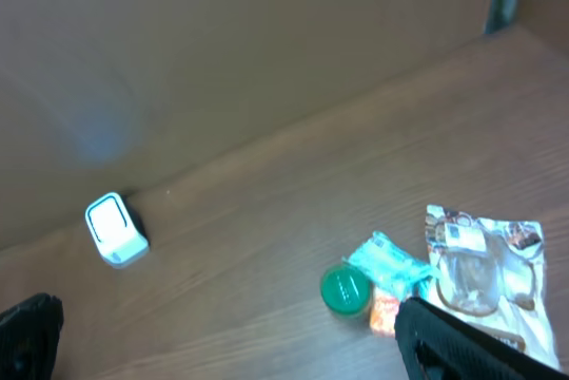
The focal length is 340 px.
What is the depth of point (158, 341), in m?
0.619
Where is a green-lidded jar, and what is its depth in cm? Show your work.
Pixel: (345, 290)
Endpoints: (333, 311), (358, 269)
Span in pixels = √((358 − 333)² + (311 − 269)²) = 49 px
Real span ≈ 6.8 cm
Depth = focal length × real span / span in pixels = 340 × 6.8 / 49 = 47.2 cm
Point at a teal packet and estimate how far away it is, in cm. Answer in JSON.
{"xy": [387, 262], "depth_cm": 51.2}
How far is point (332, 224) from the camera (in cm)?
61.1
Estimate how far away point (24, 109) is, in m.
0.596
